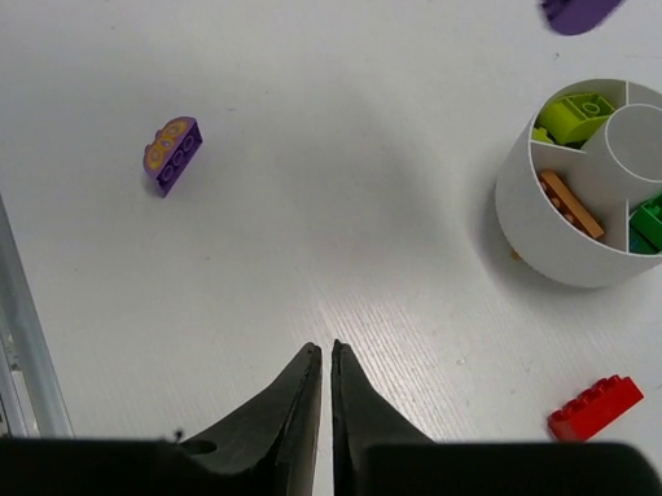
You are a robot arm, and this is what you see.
After a horizontal flip of the picture, which one should I tell a viewer is the rightmost, the small red lego at <586, 415> or the purple lego at <176, 141>?

the purple lego

From the camera's view, which side of the purple lego at <176, 141>, right or left, is farther from the gripper?

left

